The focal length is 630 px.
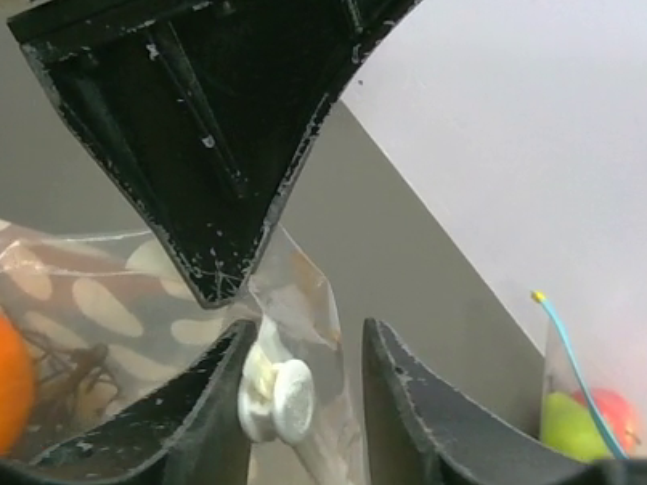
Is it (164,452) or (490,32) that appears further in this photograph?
(490,32)

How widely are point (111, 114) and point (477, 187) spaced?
2.208 feet

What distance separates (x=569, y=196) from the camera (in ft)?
2.32

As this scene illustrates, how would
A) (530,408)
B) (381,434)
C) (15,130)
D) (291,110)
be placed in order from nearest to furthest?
(381,434) < (291,110) < (15,130) < (530,408)

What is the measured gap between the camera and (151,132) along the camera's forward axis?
0.455 ft

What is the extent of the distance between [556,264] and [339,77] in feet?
2.17

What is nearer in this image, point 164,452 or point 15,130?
point 164,452

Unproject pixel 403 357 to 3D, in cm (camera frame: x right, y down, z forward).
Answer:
(1.5, 2.1, 11.7)

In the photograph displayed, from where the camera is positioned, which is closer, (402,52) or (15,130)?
(15,130)

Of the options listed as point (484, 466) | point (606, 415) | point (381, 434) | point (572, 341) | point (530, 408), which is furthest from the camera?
point (572, 341)

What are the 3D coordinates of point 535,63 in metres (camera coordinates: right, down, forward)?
(0.234, -0.197, 0.691)

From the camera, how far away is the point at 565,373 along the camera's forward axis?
2.094 feet

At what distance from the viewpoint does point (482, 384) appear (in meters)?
0.65

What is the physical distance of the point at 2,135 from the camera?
1.550 feet

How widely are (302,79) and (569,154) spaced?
0.63 m

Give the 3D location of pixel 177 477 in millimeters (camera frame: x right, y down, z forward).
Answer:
(-15, 24, 62)

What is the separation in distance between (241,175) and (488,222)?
2.161 feet

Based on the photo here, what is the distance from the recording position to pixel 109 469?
0.07 meters

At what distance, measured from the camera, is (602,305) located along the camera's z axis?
715 mm

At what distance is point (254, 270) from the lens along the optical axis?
0.17 meters

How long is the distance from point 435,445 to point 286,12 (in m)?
0.09

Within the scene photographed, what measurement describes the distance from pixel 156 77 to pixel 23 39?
26 millimetres

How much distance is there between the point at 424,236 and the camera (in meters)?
0.76
